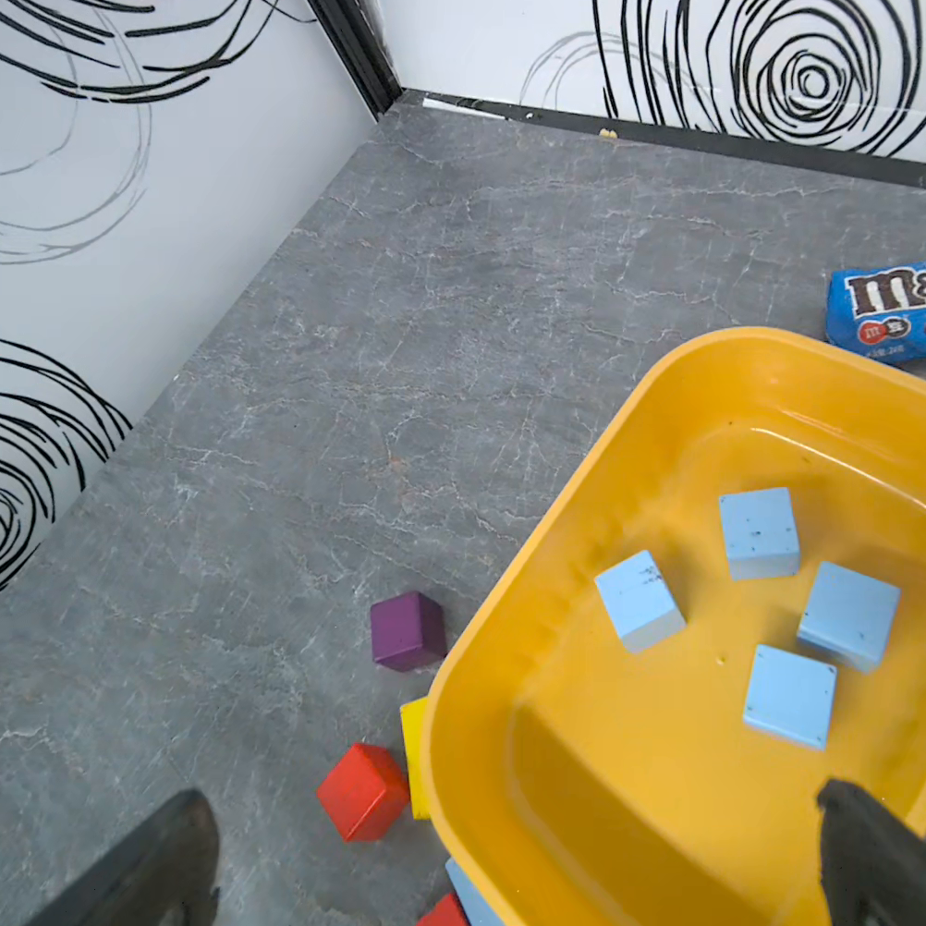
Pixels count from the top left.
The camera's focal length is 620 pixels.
Input: how to center the jaws on the yellow tub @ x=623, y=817? left or right, up or down, how much
(in mm) Positive means right and up.
Output: 46, -164
Input: Along the line the hand is pointing, how far ahead of the fingertips does the blue cube @ x=752, y=513 lie (mm)?
Output: 177
Input: The blue cube @ x=752, y=513: left or right of the hand?
Output: right
